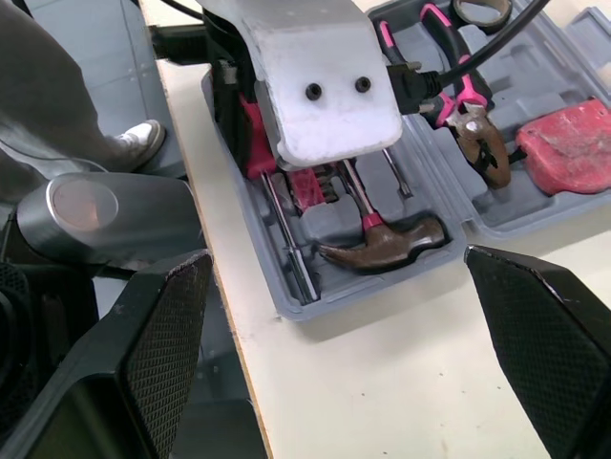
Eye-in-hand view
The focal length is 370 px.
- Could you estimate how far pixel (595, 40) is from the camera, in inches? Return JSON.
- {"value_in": 9.6}
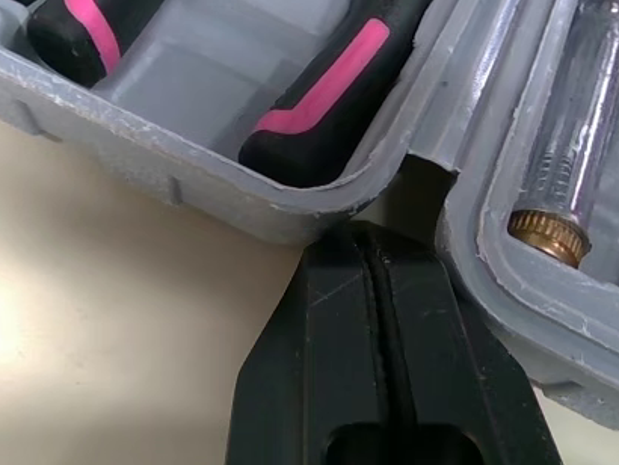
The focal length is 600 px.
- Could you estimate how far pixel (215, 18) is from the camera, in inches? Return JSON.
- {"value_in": 4.1}
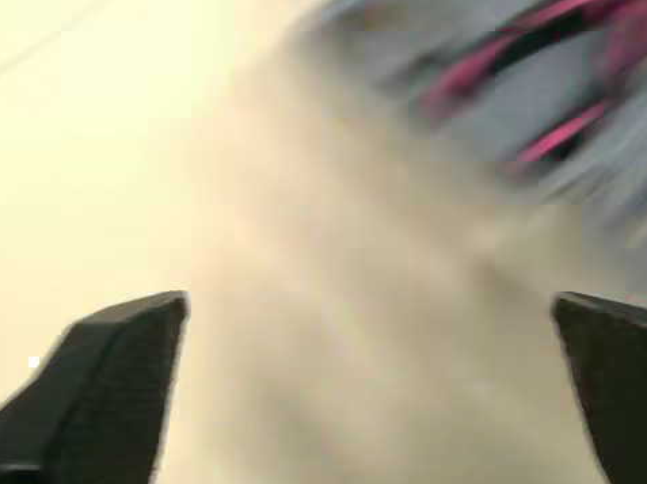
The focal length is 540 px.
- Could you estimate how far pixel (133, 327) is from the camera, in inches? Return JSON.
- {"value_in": 3.0}
